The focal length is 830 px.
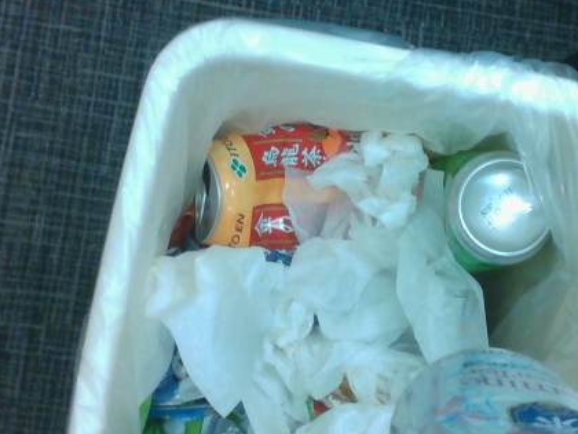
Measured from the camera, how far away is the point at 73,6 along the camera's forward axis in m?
0.741

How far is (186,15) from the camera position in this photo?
74.4 cm

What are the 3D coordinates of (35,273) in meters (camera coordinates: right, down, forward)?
(-0.215, 0.048, 0.736)

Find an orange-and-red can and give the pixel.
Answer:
(267, 188)

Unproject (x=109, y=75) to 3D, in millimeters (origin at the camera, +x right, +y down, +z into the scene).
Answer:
(-156, -124, 742)

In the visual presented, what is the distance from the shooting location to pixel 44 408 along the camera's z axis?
734 millimetres

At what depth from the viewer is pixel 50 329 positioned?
0.735 meters

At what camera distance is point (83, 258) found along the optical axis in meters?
0.737

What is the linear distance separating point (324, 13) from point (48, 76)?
0.247 m

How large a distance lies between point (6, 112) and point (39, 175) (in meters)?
0.060

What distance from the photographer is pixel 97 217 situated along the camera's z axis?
2.425 feet

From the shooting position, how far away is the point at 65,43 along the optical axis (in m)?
0.739

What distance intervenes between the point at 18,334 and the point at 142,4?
30.3 centimetres

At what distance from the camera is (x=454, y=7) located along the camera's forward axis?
30.24 inches
